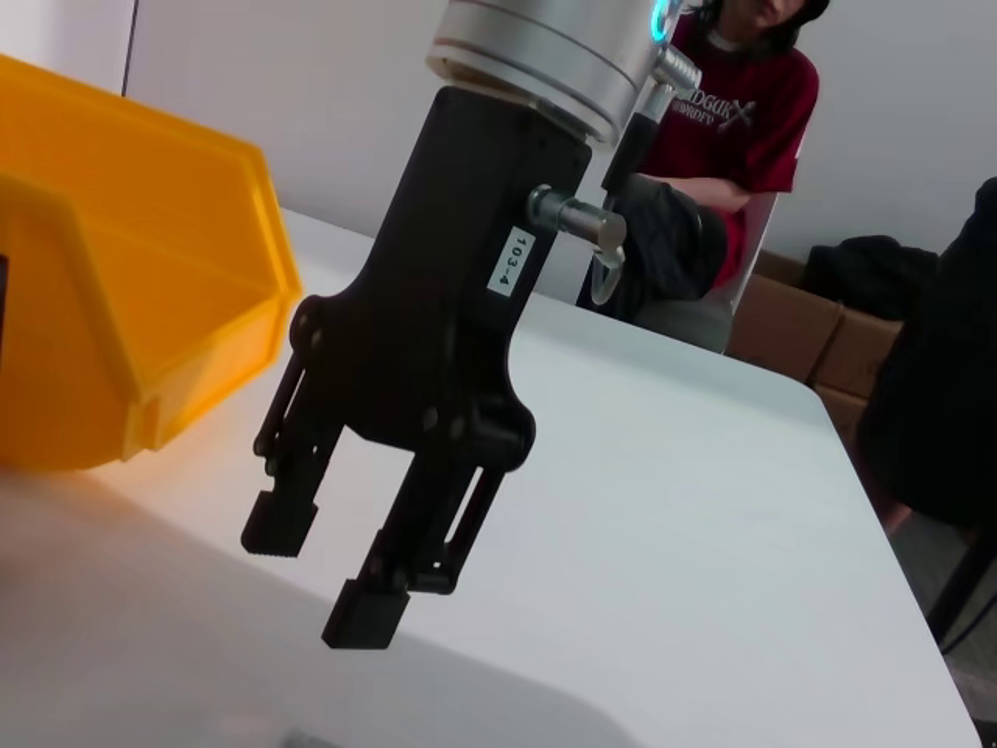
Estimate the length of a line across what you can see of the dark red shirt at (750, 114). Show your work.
True span ~ 28.1 cm
Edge pixels: (685, 99), (806, 128)
Span in the image = sqrt((806 - 685)**2 + (128 - 99)**2) = 124 px
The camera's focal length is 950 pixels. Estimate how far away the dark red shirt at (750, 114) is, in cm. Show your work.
Depth = focal length * true span / span in the image = 950 * 28.1 / 124 = 215.3 cm
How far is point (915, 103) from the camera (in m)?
2.644
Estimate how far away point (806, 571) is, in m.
0.488
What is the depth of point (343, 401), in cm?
25.5
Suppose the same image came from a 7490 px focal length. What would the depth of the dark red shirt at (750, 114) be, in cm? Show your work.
Depth = focal length * true span / span in the image = 7490 * 28.1 / 124 = 1697.3 cm
